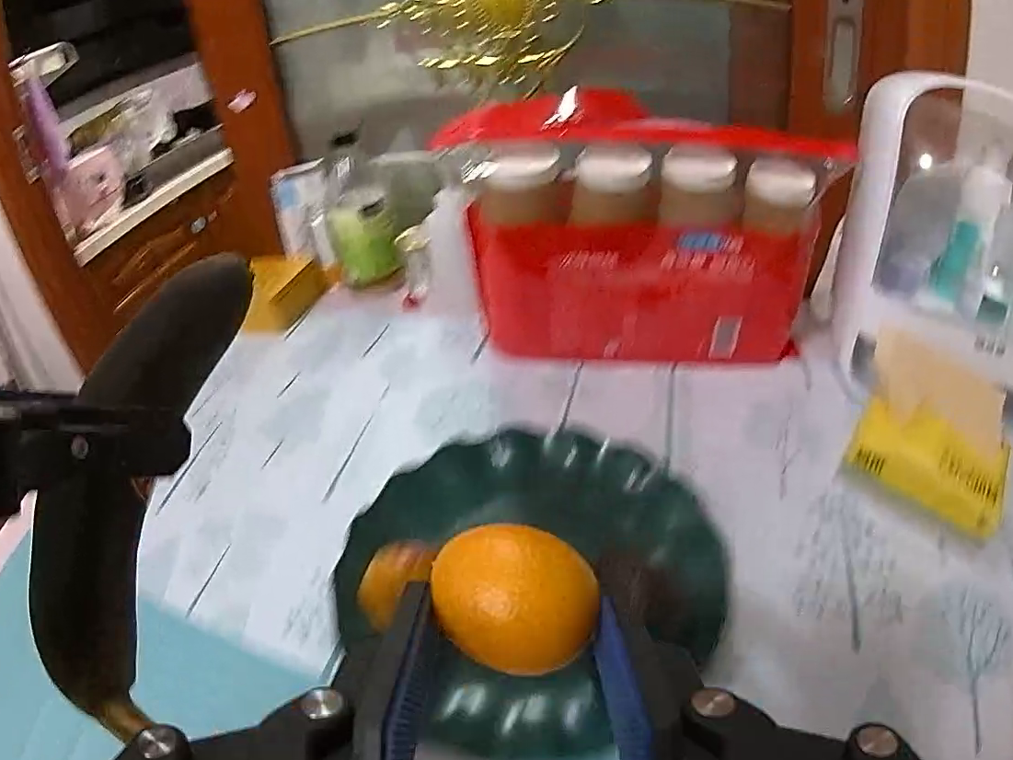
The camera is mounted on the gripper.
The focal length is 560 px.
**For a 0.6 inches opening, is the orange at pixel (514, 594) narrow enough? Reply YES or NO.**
NO

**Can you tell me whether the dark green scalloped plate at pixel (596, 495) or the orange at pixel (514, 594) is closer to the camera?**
orange

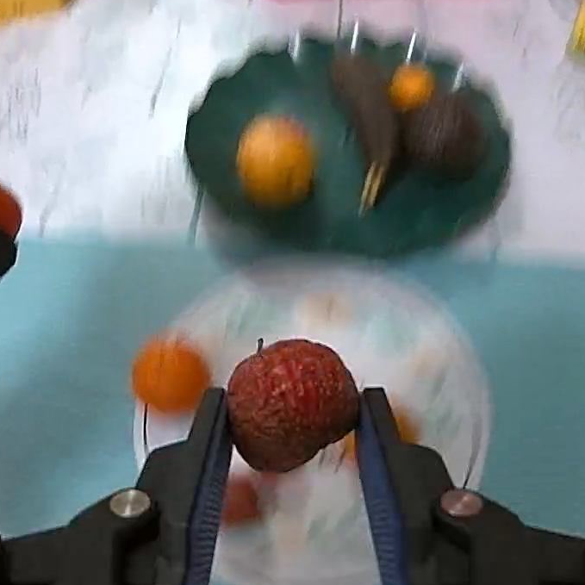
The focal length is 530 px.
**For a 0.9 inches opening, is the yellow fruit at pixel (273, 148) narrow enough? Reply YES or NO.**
NO

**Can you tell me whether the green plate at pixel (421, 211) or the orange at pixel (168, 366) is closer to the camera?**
orange

